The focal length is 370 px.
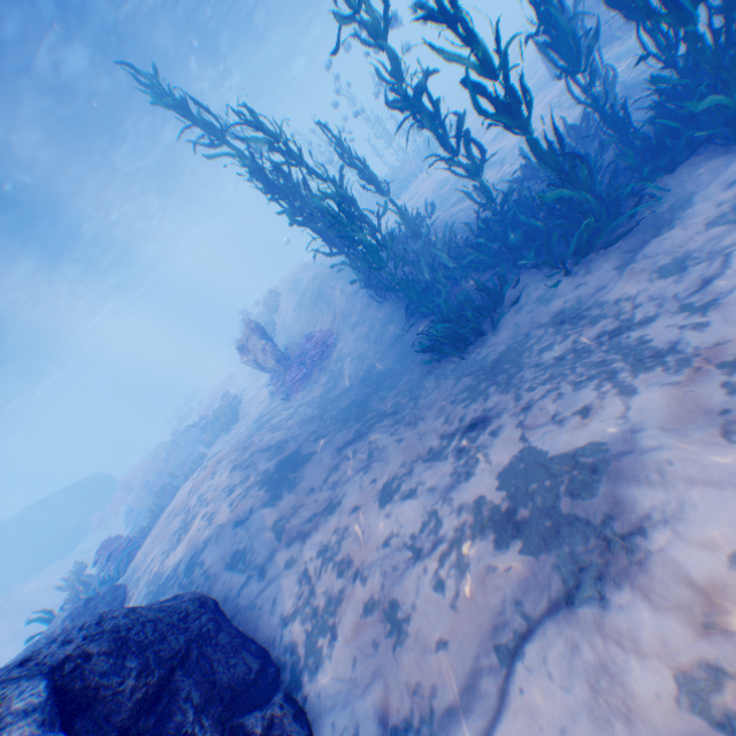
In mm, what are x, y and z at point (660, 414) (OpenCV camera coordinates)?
(2389, 380, 3004)

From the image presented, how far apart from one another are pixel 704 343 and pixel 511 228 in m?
5.29

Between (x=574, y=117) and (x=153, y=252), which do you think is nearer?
(x=574, y=117)

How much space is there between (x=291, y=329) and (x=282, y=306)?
3251 mm

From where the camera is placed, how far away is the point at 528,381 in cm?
482

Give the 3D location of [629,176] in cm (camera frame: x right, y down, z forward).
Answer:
(480, -351, 675)

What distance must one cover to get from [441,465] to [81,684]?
389 centimetres

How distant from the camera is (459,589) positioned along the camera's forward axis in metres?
3.19

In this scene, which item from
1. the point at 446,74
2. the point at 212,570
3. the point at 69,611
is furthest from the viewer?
the point at 446,74

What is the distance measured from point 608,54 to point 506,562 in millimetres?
15598

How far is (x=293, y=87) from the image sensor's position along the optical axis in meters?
40.5

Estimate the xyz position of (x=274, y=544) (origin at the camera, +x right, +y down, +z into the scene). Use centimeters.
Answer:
(-146, 275, 573)

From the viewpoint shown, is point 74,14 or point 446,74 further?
point 446,74

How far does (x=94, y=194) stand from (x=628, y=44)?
24850mm

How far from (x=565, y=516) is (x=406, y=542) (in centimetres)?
177

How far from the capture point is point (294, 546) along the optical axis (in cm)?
541

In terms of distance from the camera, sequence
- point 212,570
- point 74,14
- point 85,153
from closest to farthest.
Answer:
point 212,570
point 74,14
point 85,153

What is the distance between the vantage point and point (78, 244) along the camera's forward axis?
75.8ft

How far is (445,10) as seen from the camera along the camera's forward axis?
502 cm

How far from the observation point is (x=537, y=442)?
3709mm

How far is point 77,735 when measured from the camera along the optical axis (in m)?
2.85

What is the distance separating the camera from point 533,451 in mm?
3654
